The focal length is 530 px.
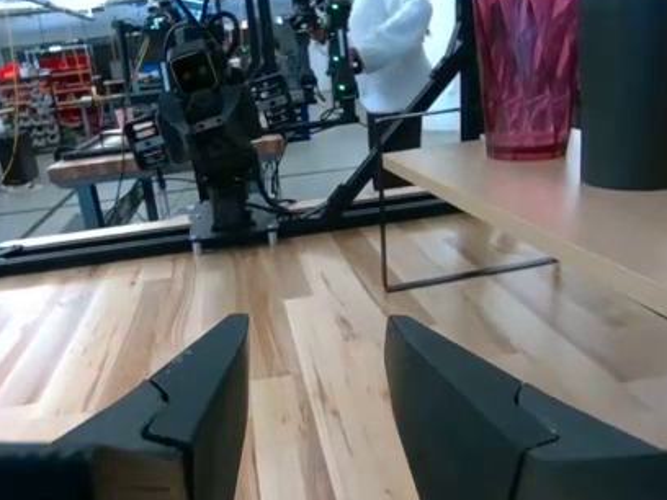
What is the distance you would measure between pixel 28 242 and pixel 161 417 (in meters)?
0.867

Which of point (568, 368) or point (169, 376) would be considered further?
point (568, 368)

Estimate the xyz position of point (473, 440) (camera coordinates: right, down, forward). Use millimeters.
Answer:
(18, 25, 72)

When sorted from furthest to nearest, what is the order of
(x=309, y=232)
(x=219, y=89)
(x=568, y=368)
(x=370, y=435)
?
(x=309, y=232) → (x=219, y=89) → (x=568, y=368) → (x=370, y=435)

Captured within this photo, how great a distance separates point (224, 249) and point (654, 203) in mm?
547

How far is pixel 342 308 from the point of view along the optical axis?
1.810ft

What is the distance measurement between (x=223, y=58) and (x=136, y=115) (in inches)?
4.49

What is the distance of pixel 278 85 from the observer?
58.7 cm

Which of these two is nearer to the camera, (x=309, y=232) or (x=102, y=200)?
(x=309, y=232)

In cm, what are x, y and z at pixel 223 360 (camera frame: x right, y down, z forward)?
(-1.7, 1.7, 8.0)

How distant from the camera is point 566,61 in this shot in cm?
41.9

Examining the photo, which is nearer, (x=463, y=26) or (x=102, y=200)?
(x=463, y=26)

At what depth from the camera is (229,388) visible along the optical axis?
77 millimetres

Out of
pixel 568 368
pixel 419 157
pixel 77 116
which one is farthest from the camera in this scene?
pixel 77 116

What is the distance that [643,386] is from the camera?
40.3cm

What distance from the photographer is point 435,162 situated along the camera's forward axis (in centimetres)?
46.8

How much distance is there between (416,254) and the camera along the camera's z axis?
675mm

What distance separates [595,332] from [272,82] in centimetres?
40.3

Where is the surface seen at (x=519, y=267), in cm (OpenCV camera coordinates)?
(20.4, 1.9, 61.5)

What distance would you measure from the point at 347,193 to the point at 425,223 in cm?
12.3

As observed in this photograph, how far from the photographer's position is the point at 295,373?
17.54 inches

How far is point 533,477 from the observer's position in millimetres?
60

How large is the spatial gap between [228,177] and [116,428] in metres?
0.695
